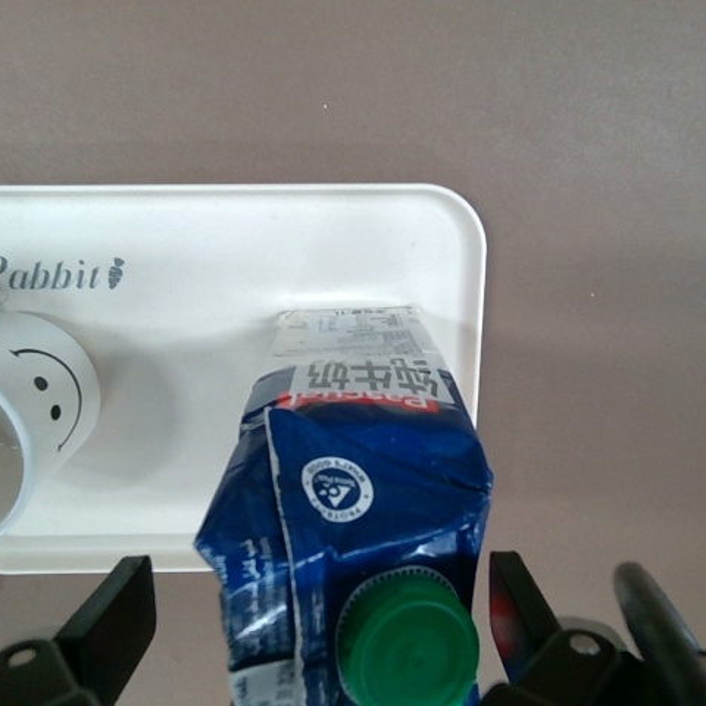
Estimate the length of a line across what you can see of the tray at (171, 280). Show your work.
Actual size: about 22.4 cm
Edges: (185, 186), (186, 570)
Size in the image = sqrt((186 - 185)^2 + (570 - 186)^2) = 384 px
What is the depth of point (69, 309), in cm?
30.2
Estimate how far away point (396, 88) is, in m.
0.283
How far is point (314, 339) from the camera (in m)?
0.246
